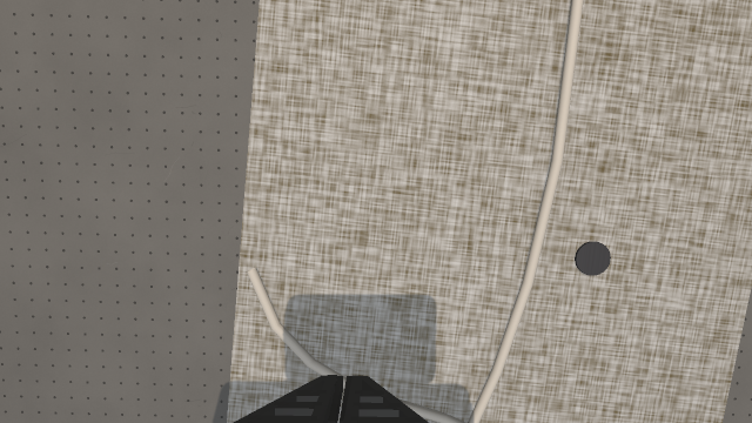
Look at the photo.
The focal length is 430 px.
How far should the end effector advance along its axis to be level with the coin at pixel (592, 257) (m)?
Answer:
0.112 metres along the approach axis.
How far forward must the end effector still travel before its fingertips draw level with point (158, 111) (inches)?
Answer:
Something like 4.3 inches.
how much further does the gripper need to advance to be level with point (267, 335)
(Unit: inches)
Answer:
Something like 4.5 inches.
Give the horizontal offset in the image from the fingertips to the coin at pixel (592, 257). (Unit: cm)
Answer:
13.3 centimetres to the right.
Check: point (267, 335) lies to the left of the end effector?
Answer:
Yep
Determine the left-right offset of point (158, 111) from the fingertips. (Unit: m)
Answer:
My estimate is 0.112 metres to the left.
